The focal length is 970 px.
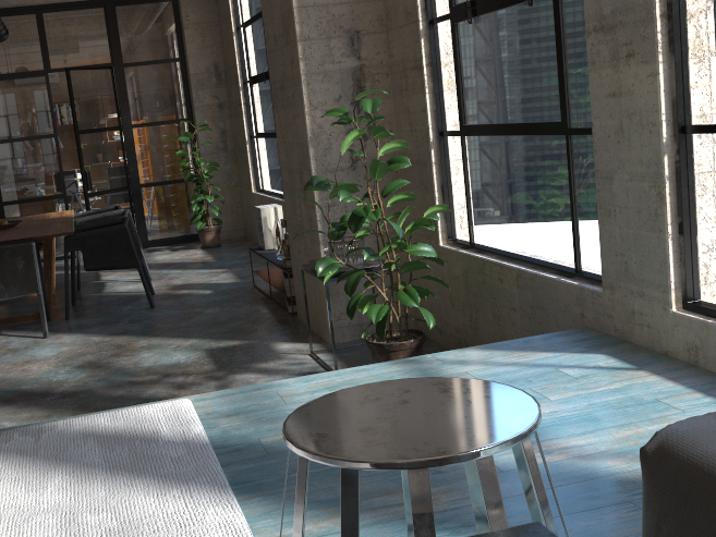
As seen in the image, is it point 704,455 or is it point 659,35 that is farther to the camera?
point 659,35

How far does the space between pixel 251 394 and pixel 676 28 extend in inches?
77.9

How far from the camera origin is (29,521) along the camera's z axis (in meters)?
2.60

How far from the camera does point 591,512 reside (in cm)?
236

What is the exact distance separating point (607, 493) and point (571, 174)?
2.03m

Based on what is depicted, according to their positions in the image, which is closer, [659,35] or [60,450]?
[60,450]

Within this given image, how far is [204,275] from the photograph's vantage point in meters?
9.53

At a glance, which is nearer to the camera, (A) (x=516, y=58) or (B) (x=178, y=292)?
(A) (x=516, y=58)

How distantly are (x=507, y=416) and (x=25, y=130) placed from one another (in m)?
11.0

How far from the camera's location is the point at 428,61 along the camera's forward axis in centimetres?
552

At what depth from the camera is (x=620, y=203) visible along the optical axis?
12.3 ft

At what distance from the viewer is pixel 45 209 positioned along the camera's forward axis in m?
11.8

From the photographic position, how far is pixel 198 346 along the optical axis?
6.47 m

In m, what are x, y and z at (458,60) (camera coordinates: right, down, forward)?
(0.53, -1.11, 5.19)

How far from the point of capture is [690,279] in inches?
139

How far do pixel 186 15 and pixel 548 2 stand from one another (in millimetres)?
8346

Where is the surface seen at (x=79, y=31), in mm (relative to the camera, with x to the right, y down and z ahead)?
(-3420, -2916, 11647)

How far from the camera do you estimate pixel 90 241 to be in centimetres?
786

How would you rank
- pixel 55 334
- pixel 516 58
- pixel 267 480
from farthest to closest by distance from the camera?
pixel 55 334 → pixel 516 58 → pixel 267 480

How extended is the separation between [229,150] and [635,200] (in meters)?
8.96

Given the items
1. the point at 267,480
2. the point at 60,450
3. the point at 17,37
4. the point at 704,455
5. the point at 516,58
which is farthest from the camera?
the point at 17,37

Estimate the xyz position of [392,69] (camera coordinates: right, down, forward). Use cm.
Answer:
(21, -123, 600)

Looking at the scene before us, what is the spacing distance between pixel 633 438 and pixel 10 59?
411 inches
